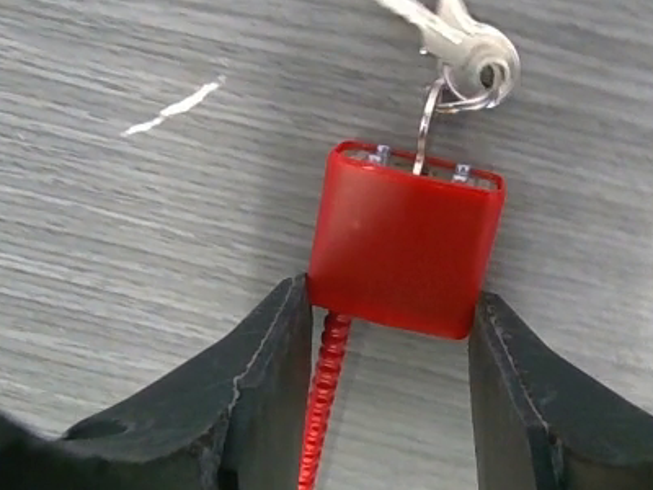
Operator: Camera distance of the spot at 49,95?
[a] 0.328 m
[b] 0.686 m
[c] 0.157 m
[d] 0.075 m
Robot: c
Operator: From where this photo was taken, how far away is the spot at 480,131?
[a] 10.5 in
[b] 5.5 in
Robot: b
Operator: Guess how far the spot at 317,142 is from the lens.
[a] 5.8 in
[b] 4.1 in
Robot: a
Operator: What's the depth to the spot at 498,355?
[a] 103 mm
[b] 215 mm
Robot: a
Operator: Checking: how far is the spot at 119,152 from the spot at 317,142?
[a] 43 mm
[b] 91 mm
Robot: a
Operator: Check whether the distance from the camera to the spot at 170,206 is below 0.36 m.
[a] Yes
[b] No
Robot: a
